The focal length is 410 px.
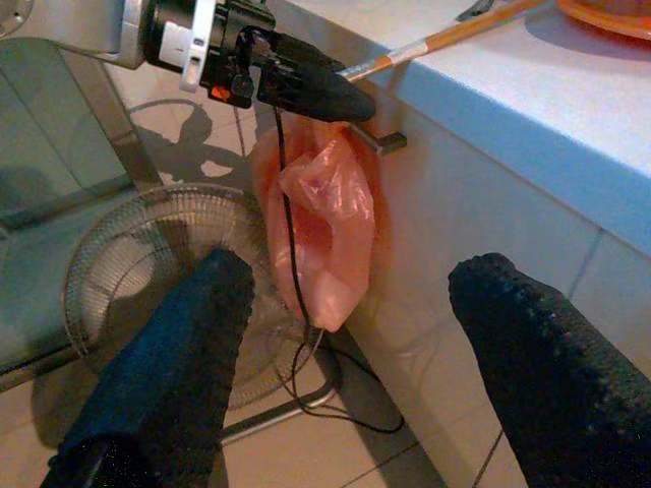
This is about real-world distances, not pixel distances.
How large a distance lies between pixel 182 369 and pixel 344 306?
459 millimetres

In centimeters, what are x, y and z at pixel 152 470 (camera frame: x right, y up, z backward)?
(-2.3, -3.2, -5.5)

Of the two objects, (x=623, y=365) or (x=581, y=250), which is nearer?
(x=623, y=365)

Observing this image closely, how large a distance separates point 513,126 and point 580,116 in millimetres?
32

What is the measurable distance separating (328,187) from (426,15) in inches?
6.97

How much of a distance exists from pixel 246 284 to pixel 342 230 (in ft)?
1.05

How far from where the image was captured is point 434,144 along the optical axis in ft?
1.04

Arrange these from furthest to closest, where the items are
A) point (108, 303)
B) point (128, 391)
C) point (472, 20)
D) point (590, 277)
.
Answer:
1. point (108, 303)
2. point (472, 20)
3. point (590, 277)
4. point (128, 391)

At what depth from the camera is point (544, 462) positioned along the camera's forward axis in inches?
2.69

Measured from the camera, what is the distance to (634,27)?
0.24 meters

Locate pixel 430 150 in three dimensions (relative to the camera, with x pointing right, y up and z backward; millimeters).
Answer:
(86, 68, -324)

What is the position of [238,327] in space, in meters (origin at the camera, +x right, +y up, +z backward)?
(-0.020, -0.021, -0.095)

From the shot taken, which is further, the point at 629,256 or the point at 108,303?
the point at 108,303

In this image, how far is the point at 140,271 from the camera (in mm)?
759

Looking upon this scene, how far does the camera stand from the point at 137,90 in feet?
2.23

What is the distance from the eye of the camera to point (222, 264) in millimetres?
94

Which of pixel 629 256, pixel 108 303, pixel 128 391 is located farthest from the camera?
pixel 108 303

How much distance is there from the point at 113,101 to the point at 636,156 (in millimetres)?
749

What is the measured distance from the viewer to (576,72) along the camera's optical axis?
245 mm

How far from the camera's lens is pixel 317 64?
0.918ft

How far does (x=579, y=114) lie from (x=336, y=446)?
2.502 ft

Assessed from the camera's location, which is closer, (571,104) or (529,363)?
(529,363)

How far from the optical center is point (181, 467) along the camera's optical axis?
63 millimetres
